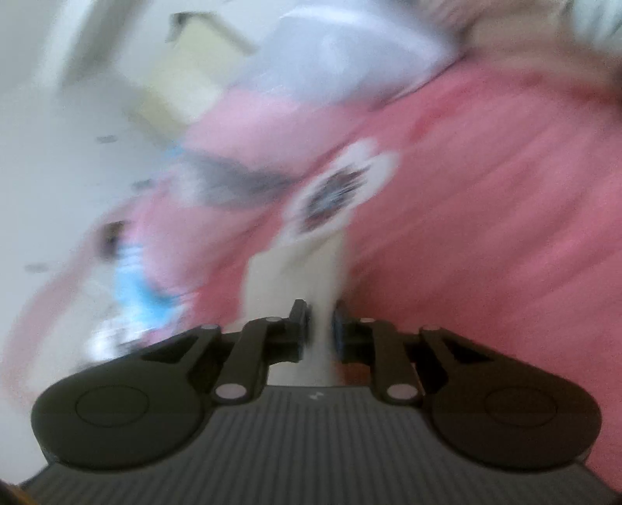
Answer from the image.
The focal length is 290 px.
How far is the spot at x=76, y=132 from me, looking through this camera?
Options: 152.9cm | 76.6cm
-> 152.9cm
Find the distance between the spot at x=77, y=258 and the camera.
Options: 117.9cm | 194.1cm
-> 117.9cm
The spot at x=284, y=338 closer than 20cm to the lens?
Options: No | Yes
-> Yes
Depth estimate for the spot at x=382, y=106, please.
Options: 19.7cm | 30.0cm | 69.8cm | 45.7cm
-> 45.7cm
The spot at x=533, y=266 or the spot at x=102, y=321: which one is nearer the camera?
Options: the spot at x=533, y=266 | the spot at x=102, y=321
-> the spot at x=533, y=266
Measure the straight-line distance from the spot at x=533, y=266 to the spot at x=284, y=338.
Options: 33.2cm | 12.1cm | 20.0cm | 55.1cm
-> 12.1cm
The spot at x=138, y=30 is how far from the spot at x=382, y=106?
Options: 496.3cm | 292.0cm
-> 292.0cm
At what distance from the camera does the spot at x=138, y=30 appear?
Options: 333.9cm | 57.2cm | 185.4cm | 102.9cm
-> 185.4cm
